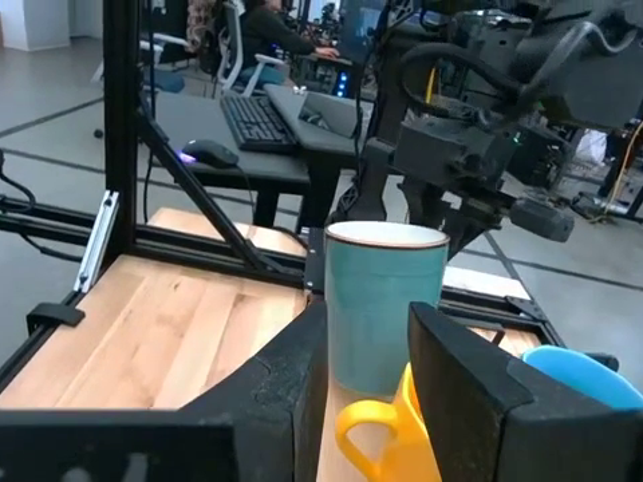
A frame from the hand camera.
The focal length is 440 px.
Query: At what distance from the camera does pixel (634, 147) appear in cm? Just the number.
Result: 402
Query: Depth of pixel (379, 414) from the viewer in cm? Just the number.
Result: 25
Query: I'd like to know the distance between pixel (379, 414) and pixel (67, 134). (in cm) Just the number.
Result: 376
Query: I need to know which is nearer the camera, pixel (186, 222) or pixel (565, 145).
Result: pixel (186, 222)
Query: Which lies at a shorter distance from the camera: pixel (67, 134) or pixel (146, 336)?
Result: pixel (146, 336)
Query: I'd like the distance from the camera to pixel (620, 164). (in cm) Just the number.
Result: 409
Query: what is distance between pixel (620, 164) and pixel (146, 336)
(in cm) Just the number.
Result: 478
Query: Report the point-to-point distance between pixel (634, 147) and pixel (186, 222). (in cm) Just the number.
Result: 461
